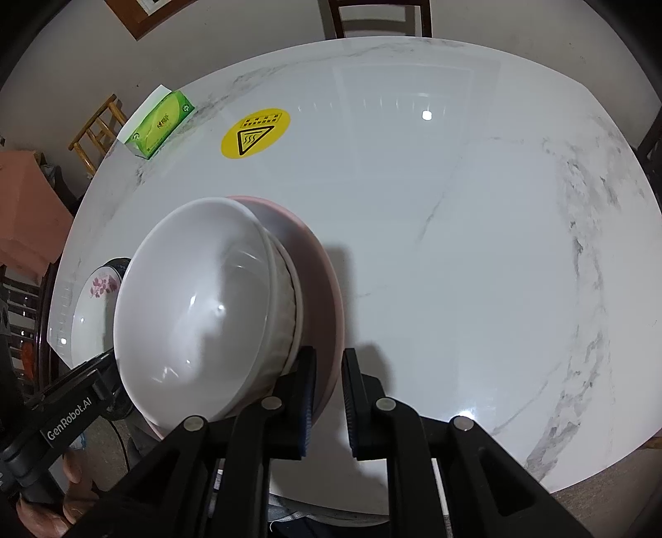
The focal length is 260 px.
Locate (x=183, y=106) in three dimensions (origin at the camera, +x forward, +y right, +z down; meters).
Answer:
(0.324, -0.265, -0.331)

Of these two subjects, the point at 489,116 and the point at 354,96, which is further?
the point at 354,96

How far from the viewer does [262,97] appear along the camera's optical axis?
0.974 ft

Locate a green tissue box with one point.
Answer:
(159, 123)

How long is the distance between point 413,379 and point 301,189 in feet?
0.616

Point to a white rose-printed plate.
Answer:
(99,289)

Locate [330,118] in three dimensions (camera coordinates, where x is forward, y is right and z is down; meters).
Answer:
(0.248, 0.004, -0.195)

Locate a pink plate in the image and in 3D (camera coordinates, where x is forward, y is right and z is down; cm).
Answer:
[318, 265], at (12.1, -0.4, -1.0)

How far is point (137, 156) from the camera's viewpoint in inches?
14.16

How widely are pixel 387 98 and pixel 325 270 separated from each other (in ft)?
0.861

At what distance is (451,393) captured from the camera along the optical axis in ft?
0.500

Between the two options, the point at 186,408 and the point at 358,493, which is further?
the point at 358,493

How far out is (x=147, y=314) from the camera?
12.7 cm

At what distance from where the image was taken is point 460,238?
7.07 inches

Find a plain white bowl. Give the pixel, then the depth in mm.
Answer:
(198,298), 150 mm

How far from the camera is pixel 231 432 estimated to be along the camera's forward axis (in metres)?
0.068

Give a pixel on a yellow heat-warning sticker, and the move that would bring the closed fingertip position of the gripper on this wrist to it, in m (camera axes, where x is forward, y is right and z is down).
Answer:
(254,132), offset (0.141, -0.092, -0.231)

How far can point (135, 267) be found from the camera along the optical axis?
0.119 meters

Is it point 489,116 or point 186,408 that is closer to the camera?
point 186,408

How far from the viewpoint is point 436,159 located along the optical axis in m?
0.203

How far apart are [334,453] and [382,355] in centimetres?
8.3

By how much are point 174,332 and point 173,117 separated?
1.384ft
